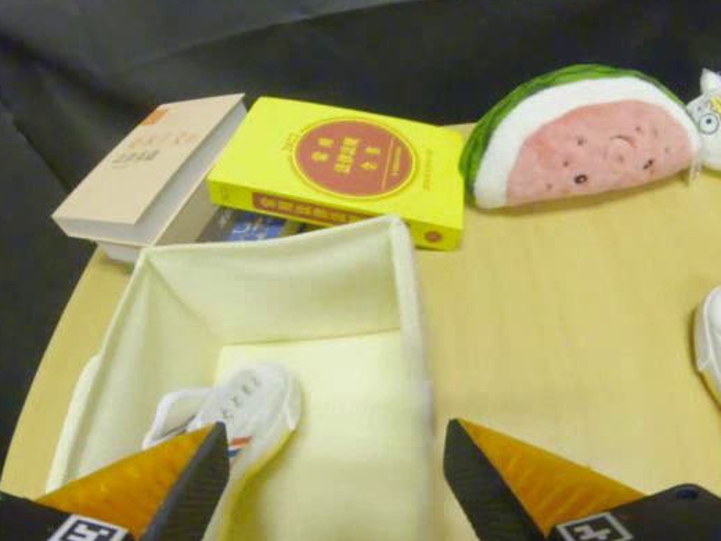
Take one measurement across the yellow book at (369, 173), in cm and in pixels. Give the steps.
Real span: about 26.4 cm
Edge pixels: (227, 145), (463, 193)
Span in pixels = sqrt((463 - 227)^2 + (193 - 145)^2) = 241 px
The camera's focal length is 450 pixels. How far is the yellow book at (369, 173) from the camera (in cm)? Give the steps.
Distance from the camera = focal length * real span / span in pixels = 450 * 26.4 / 241 = 49.3 cm
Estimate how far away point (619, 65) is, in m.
0.610
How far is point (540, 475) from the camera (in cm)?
9.7
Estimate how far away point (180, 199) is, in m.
0.474
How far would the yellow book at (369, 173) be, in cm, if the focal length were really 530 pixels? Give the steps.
Distance from the camera = focal length * real span / span in pixels = 530 * 26.4 / 241 = 58.1 cm
